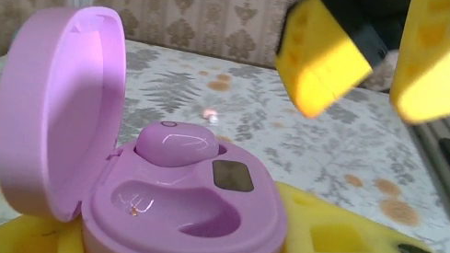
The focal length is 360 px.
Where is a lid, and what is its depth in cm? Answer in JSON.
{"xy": [59, 103], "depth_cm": 7.2}
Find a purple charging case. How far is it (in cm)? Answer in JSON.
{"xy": [196, 204], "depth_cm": 7.2}
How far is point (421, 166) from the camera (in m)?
0.47
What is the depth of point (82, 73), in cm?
8.5
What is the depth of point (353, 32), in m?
0.20
